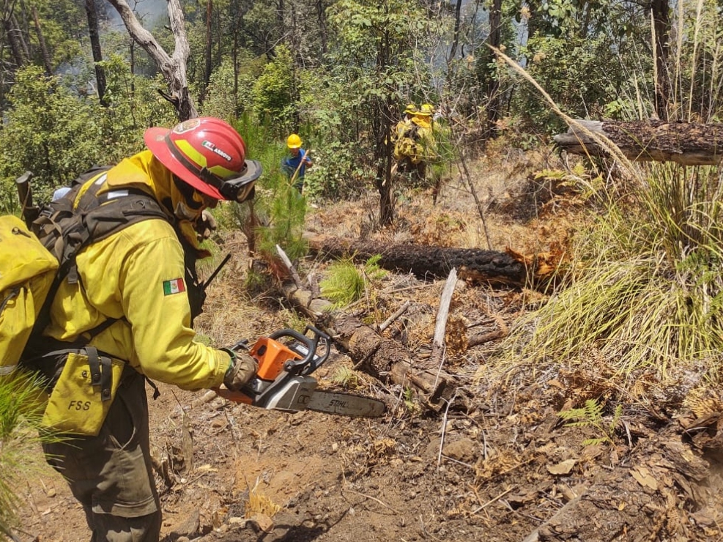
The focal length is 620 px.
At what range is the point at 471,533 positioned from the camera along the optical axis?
2.87 m

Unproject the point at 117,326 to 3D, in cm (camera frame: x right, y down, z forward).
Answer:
(-94, 21, 244)

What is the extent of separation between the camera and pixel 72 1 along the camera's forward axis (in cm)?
4520

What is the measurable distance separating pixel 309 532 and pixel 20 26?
37792 millimetres

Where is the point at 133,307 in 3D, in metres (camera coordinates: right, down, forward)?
(-0.82, 0.13, 2.27)

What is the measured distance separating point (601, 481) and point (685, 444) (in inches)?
18.0

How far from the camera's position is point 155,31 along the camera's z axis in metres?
38.2

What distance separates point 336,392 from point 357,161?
604cm

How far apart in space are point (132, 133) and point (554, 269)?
10.1m

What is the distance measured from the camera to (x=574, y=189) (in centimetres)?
648

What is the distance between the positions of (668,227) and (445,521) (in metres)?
2.27

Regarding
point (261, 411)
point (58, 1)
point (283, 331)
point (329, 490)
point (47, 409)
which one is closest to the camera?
point (47, 409)

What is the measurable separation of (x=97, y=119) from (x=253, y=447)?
34.2 feet

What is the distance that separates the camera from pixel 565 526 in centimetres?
249

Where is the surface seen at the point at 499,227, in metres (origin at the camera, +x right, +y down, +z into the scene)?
(1.62, -0.51, 7.21)

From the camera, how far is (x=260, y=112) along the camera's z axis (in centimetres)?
1524

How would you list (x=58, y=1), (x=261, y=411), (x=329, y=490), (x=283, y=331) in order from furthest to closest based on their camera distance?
(x=58, y=1) > (x=261, y=411) > (x=329, y=490) > (x=283, y=331)

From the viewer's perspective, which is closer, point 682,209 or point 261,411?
point 682,209

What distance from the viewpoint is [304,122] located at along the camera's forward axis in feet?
39.6

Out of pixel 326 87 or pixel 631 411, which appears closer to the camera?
pixel 631 411

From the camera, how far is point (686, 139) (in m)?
3.55

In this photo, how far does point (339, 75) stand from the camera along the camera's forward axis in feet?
26.0

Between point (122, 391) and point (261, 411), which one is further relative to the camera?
point (261, 411)
